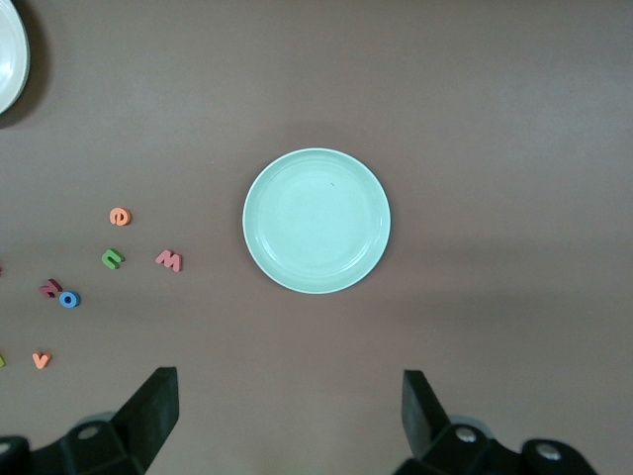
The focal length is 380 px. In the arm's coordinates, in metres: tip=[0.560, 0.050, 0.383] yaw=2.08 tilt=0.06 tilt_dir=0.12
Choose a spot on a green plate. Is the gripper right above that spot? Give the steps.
Green plate: at (316, 221)
Spot straight below the gripper: (314, 235)
Gap right in the image ≈ 0.004 m
Gap up in the image ≈ 0.021 m
Image right, in the arm's axes = (cos(yaw), sin(yaw)) = (cos(2.08), sin(2.08)) = (-0.487, 0.873)
Image up, in the arm's axes = (-sin(yaw), cos(yaw)) = (-0.873, -0.487)
Move = gap right * image right + gap up * image up = 0.004 * (-0.487, 0.873) + 0.021 * (-0.873, -0.487) = (-0.020, -0.007) m
Target = tip + move = (0.560, 0.050) + (-0.020, -0.007) = (0.540, 0.043) m
Length of the move = sqrt((-0.020)^2 + (-0.007)^2) = 0.021 m
Lined up (within 0.02 m)? 0.021 >= 0.02, so no
